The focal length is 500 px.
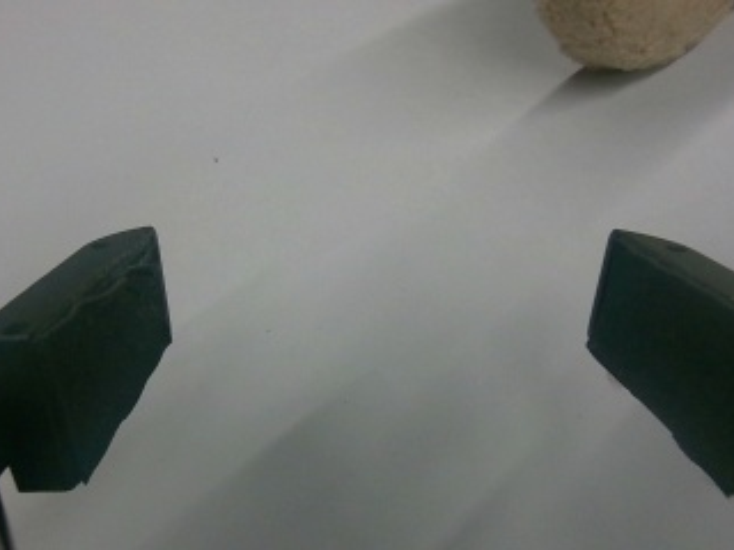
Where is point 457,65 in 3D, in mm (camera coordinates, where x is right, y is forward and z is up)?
(38, 212, 89)

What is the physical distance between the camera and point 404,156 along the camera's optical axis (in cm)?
17.9

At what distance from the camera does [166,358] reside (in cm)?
13.6

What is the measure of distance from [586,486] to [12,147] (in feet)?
0.747

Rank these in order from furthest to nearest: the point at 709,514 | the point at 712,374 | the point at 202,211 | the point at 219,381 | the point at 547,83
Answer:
the point at 547,83, the point at 202,211, the point at 219,381, the point at 709,514, the point at 712,374

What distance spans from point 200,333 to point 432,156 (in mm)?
100

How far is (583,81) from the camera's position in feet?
0.659

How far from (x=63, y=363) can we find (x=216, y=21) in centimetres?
23.2

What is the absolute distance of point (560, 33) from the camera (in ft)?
0.663

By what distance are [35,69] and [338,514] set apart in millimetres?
241

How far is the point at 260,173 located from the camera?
0.582ft

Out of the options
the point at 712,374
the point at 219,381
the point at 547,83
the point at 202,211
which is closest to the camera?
the point at 712,374

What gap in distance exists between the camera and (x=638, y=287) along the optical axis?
3.20 inches

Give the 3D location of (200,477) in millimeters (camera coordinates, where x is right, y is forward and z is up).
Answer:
(-39, 116, -48)

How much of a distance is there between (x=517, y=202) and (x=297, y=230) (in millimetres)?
72

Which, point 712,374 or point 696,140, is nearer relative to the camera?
point 712,374

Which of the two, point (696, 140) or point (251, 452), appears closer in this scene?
point (251, 452)

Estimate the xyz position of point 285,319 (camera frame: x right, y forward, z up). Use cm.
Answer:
(-2.3, 14.1, -1.3)

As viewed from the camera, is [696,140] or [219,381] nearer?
[219,381]

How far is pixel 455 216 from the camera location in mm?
161

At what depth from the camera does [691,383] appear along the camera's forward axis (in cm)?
7.3

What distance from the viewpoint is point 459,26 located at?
23.1 cm

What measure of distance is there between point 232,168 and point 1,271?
8.3 cm
